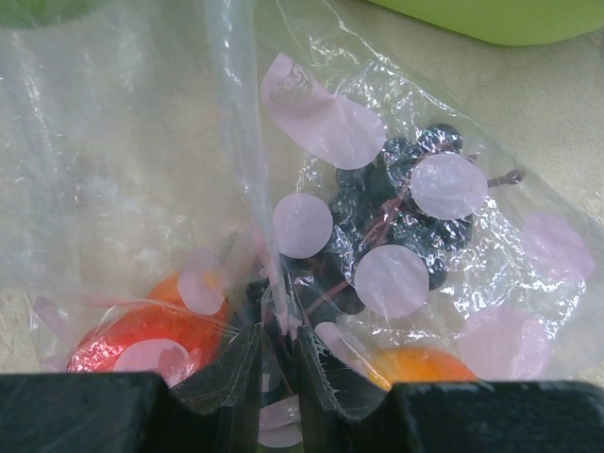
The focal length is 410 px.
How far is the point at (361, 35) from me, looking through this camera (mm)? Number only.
210
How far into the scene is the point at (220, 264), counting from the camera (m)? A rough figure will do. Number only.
0.19
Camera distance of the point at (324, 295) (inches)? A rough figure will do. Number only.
6
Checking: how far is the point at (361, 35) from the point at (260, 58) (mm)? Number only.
53
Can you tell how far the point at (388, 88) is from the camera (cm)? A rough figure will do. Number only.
18
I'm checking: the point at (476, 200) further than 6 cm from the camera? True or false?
True.
